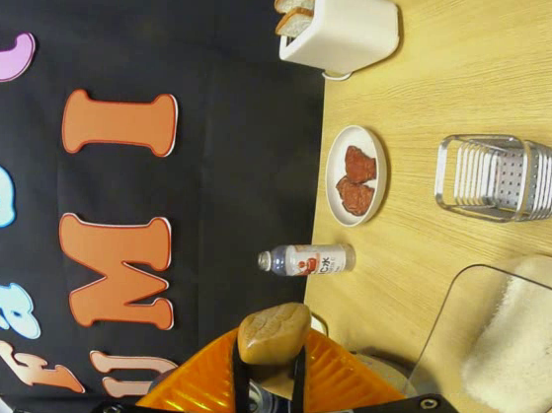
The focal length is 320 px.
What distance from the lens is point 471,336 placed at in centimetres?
30.6

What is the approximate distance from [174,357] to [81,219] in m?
0.51

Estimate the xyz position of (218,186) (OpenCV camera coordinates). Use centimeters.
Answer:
(-13.4, -5.2, 73.2)

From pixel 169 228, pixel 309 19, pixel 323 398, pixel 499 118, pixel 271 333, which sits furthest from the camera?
pixel 169 228

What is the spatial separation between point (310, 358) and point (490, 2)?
43.3 cm

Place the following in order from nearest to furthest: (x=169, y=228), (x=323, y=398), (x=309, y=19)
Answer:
(x=323, y=398), (x=309, y=19), (x=169, y=228)

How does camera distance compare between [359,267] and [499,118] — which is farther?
[359,267]

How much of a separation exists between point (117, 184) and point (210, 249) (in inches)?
11.28

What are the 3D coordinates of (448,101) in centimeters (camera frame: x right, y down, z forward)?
(22.9, -15.3, 34.9)

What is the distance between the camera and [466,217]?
1.107ft

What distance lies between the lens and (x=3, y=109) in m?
0.54

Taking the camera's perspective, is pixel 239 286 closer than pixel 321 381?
No

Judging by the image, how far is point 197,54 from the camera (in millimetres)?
652

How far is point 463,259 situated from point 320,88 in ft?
1.97

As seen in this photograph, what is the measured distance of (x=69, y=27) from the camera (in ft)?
1.77

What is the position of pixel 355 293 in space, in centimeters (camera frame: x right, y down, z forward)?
(16.0, 19.8, 59.8)

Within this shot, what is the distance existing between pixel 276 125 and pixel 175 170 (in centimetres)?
26.8

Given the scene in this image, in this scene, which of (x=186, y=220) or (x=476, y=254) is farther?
(x=186, y=220)

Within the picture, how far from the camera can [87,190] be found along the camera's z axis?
64.4 cm

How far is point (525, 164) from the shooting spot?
20.6 centimetres

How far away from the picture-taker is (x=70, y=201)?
0.64 m

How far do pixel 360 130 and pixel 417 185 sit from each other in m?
0.17

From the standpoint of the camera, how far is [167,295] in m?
0.74
